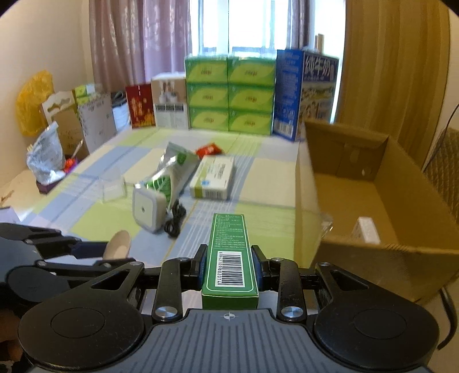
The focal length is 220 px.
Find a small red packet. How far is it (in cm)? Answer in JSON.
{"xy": [211, 149], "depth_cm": 53.3}
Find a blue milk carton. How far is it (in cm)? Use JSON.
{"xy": [305, 74], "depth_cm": 48.8}
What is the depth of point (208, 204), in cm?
40.1
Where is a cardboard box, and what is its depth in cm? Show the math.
Pixel: (247, 122)
Edge pixels: (229, 121), (272, 123)
Size in pixels = √((272 − 229)² + (123 − 121)²) = 43 px
True size ≈ 13.2 cm
Depth = focal length × true size ÷ size in pixels = 220 × 13.2 ÷ 43 = 67.5 cm
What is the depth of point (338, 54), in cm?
57.0
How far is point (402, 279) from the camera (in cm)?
16.5
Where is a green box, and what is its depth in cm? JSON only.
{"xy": [230, 288], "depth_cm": 8.8}
